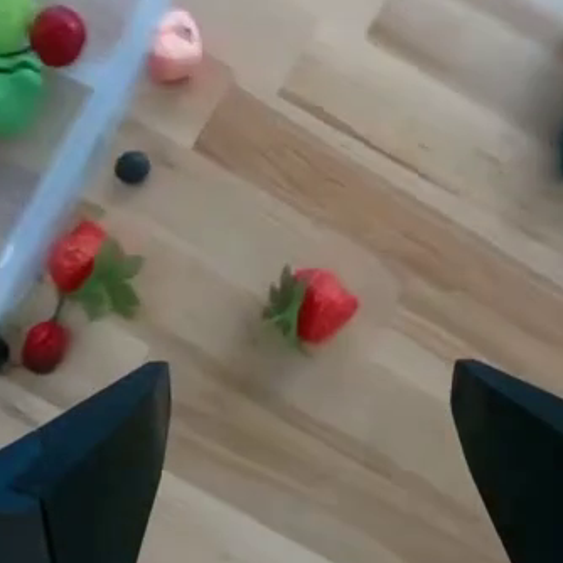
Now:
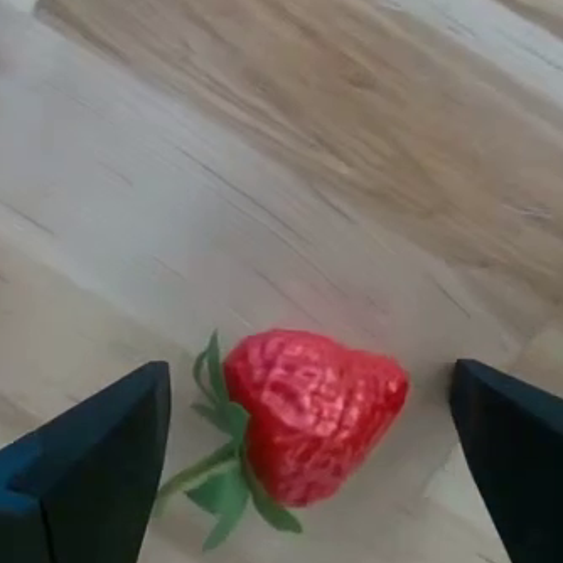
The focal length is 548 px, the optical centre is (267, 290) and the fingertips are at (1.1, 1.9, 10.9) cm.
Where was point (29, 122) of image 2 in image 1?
[188, 194]
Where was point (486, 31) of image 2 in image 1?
[380, 166]
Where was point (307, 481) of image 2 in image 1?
[328, 323]
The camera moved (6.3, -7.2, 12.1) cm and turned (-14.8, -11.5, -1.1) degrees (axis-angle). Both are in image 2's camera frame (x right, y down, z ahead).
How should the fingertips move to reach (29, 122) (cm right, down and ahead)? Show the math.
Match in image 1: (188, 194)
Lens distortion: small
Corrected for the turn = (188, 194) rotated by (14.8, 11.5, 1.1) degrees = (301, 38)
Disparity in x = 301 - 29 = 272 px
Pixels from centre = 301 - 267 = 34 px
Depth = (focal length * move right - pixels from centre * move ahead) / disparity = (548 * 6.3 - 34 * 12.1) / 272 = (3452.4 - 411.4) / 272 = 3041 / 272 = 11.2 cm
Right of the camera = (x - centre x) * depth / focal length = (29 - 267) * 11.2 / 548 = -4.9 cm
Down from the camera = (y - centre y) * depth / focal length = (122 - 290) * 11.2 / 548 = -3.4 cm
From the fingertips = (right, down, depth) - fingertips = (-4.9, -3.4, 11.2) - (1.1, 1.9, 10.9) = (-6.0, -5.3, 0.3) cm
Between the fingers? no
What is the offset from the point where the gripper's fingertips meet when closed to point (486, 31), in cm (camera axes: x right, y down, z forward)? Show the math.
Match in image 1: (380, 166)
Lens distortion: small, but there's too little parallax to triangulate reliably
Estimated depth: about 9.7 cm
Right of the camera = (x - centre x) * depth / focal length = (486 - 267) * 9.7 / 548 = 3.9 cm
Down from the camera = (y - centre y) * depth / focal length = (31 - 290) * 9.7 / 548 = -4.6 cm
From the fingertips = (right, down, depth) - fingertips = (3.9, -4.6, 9.7) - (1.1, 1.9, 10.9) = (2.8, -6.5, -1.2) cm
Between the fingers? no
